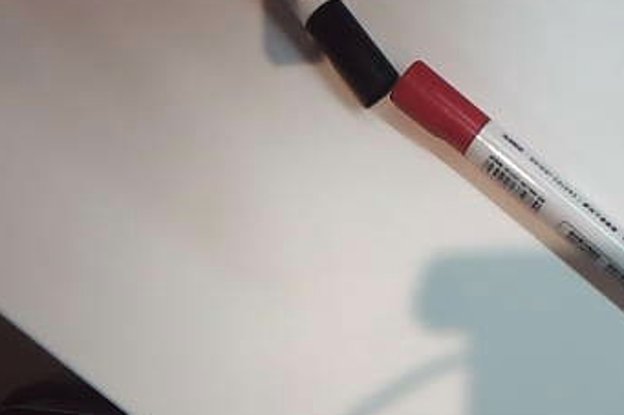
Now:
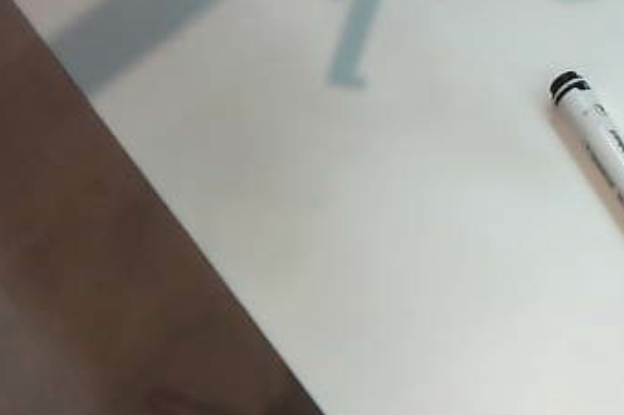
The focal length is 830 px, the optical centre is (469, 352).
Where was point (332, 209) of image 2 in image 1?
out of view
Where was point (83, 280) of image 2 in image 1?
out of view
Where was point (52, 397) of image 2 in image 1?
out of view
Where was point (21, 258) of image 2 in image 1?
out of view
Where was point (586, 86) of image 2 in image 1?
out of view
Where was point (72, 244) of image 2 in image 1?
out of view
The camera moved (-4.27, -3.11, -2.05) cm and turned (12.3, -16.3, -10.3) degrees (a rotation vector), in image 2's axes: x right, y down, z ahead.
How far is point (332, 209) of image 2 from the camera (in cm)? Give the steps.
In image 1: out of view, so can't triangulate
Depth ~ 36.7 cm
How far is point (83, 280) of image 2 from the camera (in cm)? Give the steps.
In image 1: out of view, so can't triangulate
Depth ~ 137.9 cm
